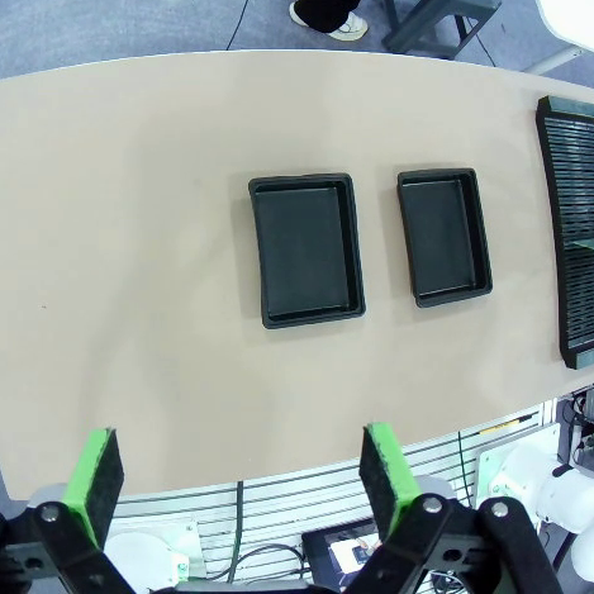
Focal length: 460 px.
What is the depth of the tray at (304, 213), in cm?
59.1
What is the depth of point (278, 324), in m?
0.573
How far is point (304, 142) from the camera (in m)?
0.595
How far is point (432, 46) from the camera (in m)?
1.521
